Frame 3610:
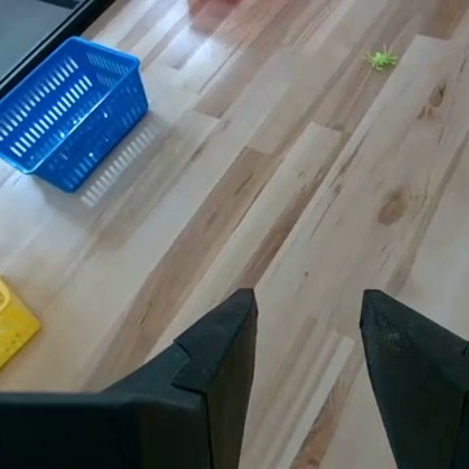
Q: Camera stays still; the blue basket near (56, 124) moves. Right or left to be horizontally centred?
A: Right
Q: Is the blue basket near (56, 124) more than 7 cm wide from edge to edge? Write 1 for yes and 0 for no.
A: 1
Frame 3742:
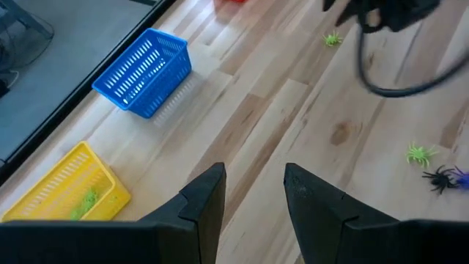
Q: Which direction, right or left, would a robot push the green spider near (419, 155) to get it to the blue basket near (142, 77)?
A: Left
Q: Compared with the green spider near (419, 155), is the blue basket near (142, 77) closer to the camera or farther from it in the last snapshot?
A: Farther
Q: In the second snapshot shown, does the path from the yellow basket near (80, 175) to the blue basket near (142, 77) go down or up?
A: Up
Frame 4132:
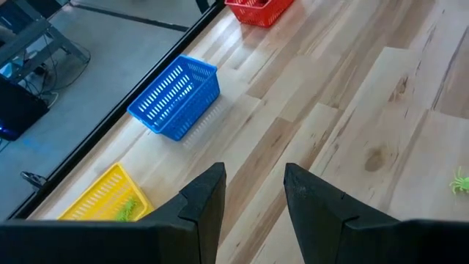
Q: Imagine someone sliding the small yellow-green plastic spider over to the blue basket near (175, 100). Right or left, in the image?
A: Left
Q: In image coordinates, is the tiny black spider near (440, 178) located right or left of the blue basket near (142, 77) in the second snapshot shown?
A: Right
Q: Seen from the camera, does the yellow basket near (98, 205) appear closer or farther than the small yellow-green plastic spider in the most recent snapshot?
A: Farther
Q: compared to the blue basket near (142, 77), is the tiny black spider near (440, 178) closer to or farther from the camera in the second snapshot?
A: Closer
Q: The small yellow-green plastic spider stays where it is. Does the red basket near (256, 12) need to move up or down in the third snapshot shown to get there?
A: Down
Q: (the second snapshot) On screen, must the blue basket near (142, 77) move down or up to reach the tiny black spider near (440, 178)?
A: Down
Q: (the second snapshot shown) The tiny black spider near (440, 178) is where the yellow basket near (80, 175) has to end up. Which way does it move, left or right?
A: Right
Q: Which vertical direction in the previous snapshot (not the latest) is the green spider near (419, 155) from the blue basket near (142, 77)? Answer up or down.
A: Down
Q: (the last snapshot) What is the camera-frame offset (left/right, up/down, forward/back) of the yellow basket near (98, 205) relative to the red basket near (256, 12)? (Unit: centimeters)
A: 26.2 cm left, 36.5 cm down and 11.1 cm back
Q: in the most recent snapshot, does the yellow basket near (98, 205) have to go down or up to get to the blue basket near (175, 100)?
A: Up
